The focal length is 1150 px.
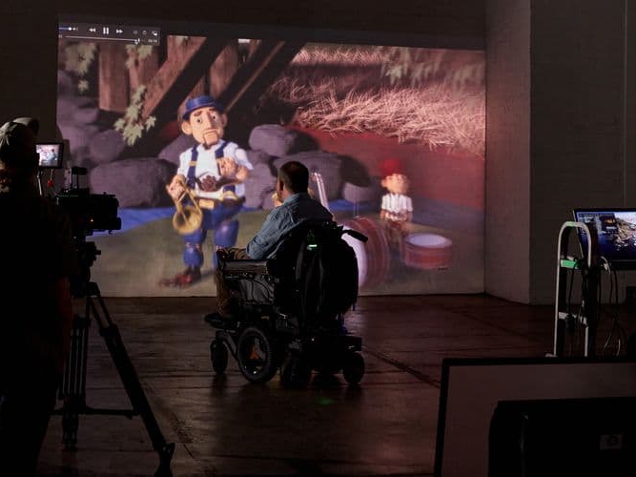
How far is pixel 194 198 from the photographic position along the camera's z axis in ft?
36.8

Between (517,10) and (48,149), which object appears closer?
(48,149)

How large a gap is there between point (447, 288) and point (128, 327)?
4.03 meters

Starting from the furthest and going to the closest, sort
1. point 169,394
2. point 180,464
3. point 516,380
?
1. point 169,394
2. point 180,464
3. point 516,380

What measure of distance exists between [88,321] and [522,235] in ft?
23.6

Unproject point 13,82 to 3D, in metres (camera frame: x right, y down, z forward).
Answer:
(-2.68, -1.37, 10.06)

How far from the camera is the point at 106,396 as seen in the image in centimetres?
634

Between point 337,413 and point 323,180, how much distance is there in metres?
5.79

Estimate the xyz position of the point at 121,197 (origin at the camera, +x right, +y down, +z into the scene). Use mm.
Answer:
(-1886, -389, 10988)

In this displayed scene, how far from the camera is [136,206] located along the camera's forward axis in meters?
11.1

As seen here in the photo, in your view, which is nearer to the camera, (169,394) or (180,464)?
(180,464)

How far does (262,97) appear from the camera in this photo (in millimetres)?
11302

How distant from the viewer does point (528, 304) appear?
11185 mm

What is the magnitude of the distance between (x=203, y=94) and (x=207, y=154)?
1.89ft

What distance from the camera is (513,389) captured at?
3.30 meters

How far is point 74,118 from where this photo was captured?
35.6 feet

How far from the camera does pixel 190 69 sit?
11.1 m

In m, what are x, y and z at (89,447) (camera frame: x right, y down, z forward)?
(-1.02, 0.93, 5.10)

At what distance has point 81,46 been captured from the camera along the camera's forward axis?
10814 millimetres

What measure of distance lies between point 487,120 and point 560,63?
42.5 inches

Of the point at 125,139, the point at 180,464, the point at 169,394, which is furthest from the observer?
the point at 125,139

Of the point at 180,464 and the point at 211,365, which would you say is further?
the point at 211,365

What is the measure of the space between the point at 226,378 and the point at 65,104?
4.78 m
